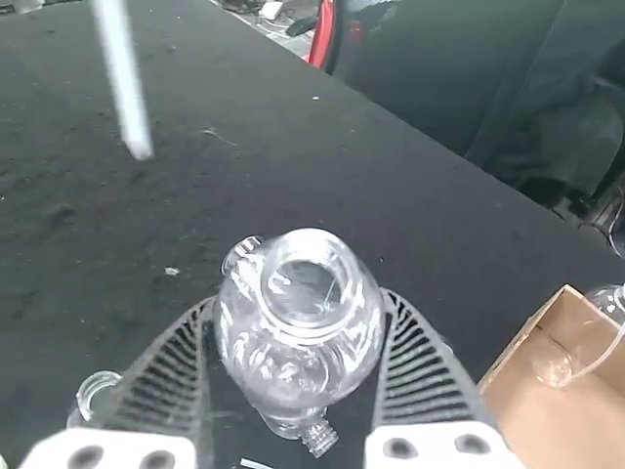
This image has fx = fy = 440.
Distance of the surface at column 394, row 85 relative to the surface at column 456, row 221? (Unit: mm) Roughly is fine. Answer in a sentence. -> The surface at column 456, row 221 and the surface at column 394, row 85 are 397 mm apart.
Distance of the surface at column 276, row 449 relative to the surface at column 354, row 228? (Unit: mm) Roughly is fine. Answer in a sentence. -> The surface at column 354, row 228 and the surface at column 276, row 449 are 193 mm apart.
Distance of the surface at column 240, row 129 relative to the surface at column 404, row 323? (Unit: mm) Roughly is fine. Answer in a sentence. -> The surface at column 404, row 323 and the surface at column 240, row 129 are 376 mm apart.
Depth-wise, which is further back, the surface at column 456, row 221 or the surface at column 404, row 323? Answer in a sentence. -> Ranking the surface at column 456, row 221 and the surface at column 404, row 323 by depth, the farther comes out as the surface at column 456, row 221.
